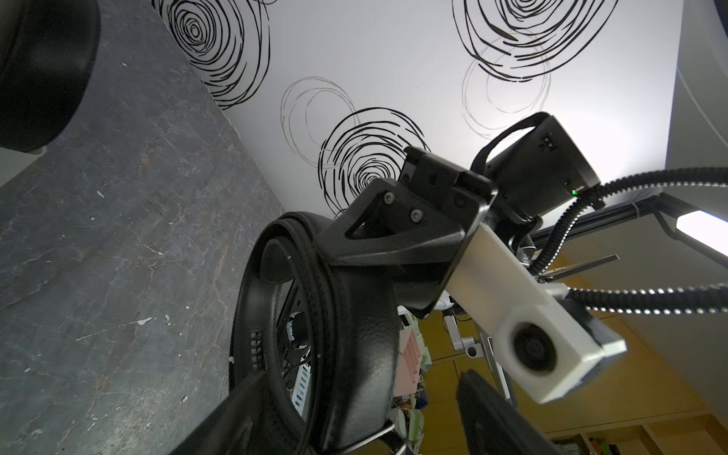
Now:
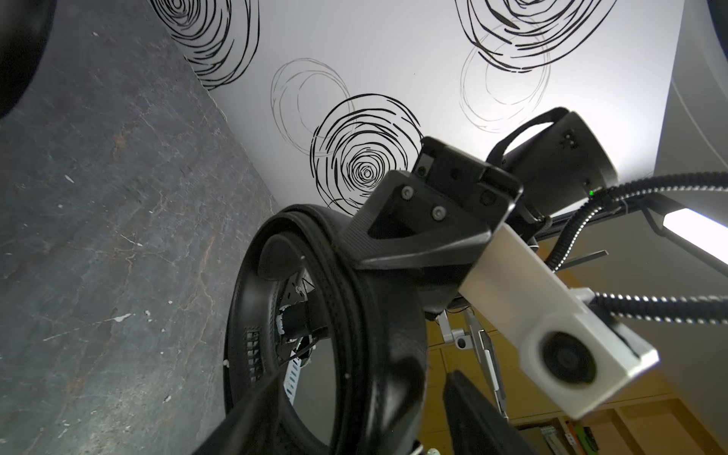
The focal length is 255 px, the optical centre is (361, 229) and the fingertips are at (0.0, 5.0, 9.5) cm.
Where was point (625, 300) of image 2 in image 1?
[605, 294]
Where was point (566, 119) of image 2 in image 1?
[545, 123]
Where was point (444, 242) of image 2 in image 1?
[417, 241]
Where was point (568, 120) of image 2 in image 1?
[547, 124]
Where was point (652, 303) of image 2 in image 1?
[631, 295]
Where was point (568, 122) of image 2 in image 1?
[547, 126]
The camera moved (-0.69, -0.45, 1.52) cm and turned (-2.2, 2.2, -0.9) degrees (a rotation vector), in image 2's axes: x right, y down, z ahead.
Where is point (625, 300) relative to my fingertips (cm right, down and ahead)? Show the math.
Same point in image 1: (605, 294)
Lens distortion: small
With the camera's turn undone = (605, 294) rotated by (2.2, -2.2, 0.9) degrees = (584, 285)
Disparity in x = 584 - 625 = -41 px
Pixels from centre = 584 - 361 = 223 px
Depth = (focal length * move right - pixels from centre * move ahead) / disparity = (255 * (-0.69) - 223 * 1.52) / (-41) = (-175.95 - 338.96) / (-41) = -514.91 / (-41) = 12.6 cm
Right of the camera ~ 13.1 cm
Down from the camera ~ 3.3 cm
From the fingertips = (right, down, depth) - fingertips = (13.1, 3.3, 12.6) - (0.0, 5.0, 9.5) = (13.1, -1.7, 3.1) cm
Between the fingers? no
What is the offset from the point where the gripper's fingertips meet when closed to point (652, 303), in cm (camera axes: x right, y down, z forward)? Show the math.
Same point in image 1: (631, 295)
Lens distortion: small
With the camera's turn undone = (631, 295) rotated by (2.2, -2.2, 0.9) degrees = (608, 286)
Disparity in x = 608 - 652 = -44 px
Pixels from centre = 608 - 361 = 247 px
Depth = (focal length * move right - pixels from centre * move ahead) / disparity = (255 * (-0.69) - 247 * 1.52) / (-44) = (-175.95 - 375.44) / (-44) = -551.39 / (-44) = 12.5 cm
Right of the camera ~ 14.4 cm
Down from the camera ~ 3.4 cm
From the fingertips = (right, down, depth) - fingertips = (14.4, 3.4, 12.5) - (0.0, 5.0, 9.5) = (14.4, -1.6, 3.0) cm
Between the fingers? no
